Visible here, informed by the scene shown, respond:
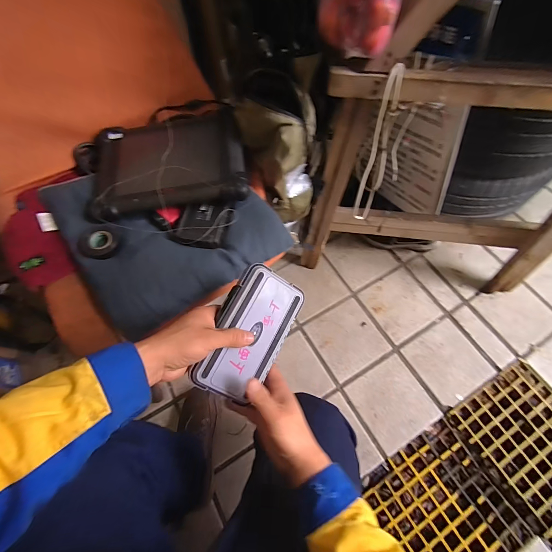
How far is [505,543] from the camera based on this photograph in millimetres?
695

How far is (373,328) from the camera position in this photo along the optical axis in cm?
92.8

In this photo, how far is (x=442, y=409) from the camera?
0.82 meters

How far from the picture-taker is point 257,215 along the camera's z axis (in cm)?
56.8

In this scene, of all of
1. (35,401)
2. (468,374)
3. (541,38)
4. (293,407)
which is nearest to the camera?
(35,401)

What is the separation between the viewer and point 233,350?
41.6cm

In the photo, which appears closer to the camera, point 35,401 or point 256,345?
point 35,401

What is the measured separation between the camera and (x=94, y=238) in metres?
0.53

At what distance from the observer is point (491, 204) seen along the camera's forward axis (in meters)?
0.95

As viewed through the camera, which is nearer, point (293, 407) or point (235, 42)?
point (293, 407)

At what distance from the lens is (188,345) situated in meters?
0.36

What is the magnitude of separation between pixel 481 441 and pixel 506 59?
931 millimetres

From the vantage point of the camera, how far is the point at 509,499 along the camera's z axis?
0.74 m

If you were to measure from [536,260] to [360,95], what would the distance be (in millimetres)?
678

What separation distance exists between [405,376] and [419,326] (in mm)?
166

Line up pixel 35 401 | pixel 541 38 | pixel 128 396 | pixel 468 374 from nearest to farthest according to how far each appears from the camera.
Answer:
pixel 35 401 → pixel 128 396 → pixel 541 38 → pixel 468 374

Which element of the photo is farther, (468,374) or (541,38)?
(468,374)

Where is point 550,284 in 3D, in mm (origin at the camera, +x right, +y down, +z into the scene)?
(895, 29, 964)

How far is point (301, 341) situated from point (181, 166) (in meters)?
0.59

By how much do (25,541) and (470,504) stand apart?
2.961ft

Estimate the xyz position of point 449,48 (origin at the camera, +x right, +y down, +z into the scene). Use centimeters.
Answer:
(34.3, -45.0, 58.5)

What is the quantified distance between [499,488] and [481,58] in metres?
0.98

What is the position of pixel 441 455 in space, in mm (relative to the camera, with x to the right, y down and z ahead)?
(438, 475, 781)
